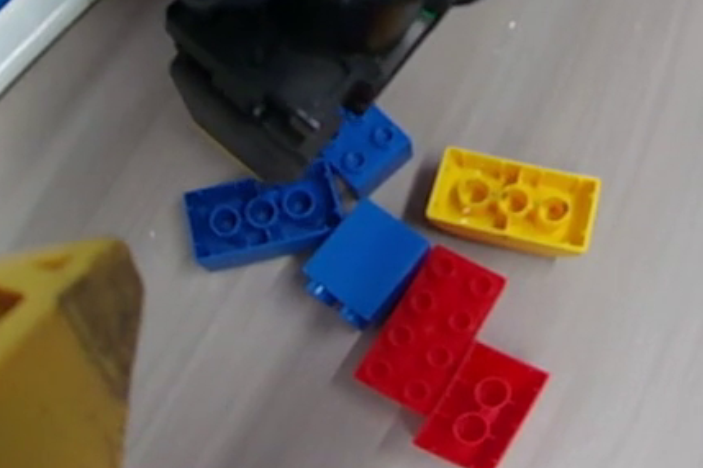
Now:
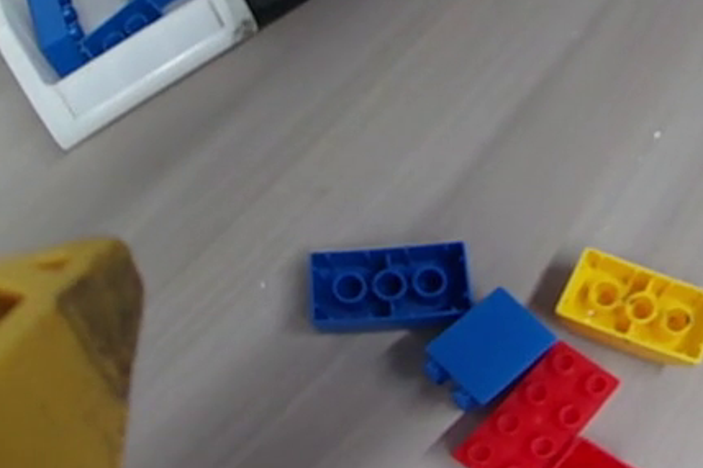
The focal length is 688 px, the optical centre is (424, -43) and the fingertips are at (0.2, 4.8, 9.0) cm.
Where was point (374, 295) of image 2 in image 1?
[249, 224]
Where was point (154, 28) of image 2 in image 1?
[15, 2]
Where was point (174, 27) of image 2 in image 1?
out of view
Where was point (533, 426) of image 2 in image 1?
[425, 336]
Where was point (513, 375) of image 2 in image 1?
[393, 286]
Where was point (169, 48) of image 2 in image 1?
[32, 19]
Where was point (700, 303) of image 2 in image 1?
[577, 189]
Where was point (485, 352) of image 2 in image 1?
[362, 266]
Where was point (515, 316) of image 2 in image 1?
[385, 226]
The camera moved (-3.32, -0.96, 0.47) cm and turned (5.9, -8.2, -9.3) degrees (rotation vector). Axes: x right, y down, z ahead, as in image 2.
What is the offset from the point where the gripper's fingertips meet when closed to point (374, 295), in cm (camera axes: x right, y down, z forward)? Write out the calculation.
In image 1: (249, 224)
Lens distortion: too large to triangulate
Depth ≈ 24.9 cm
Right of the camera ≈ -2.0 cm
Down from the camera ≈ 13.6 cm
Offset = (right, down, depth) - fingertips = (-2.0, 13.6, 24.9) - (0.2, 4.8, 9.0) = (-2.2, 8.8, 15.9) cm
If I closed now, would that point be between the fingertips? no
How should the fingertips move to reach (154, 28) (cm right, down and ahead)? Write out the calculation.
In image 1: (15, 2)
Lens distortion: too large to triangulate
Depth ≈ 31.3 cm
Right of the camera ≈ -13.1 cm
Down from the camera ≈ 3.5 cm
Offset = (right, down, depth) - fingertips = (-13.1, 3.5, 31.3) - (0.2, 4.8, 9.0) = (-13.3, -1.3, 22.3) cm
If I closed now, would that point be between the fingertips? no
